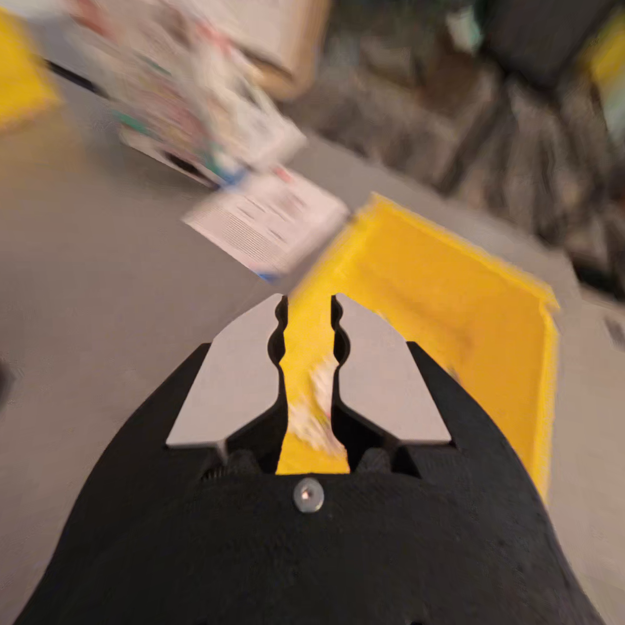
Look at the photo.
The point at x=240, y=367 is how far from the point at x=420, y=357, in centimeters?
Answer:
~6.0 centimeters
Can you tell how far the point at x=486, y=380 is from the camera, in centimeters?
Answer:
28.5 centimeters or so.
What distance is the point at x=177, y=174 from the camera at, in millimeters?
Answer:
418 millimeters.
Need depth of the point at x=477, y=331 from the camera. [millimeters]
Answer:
Estimated at 347 millimeters.
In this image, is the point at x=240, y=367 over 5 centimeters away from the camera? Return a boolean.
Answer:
True
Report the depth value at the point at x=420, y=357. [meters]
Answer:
Maybe 0.089 meters.
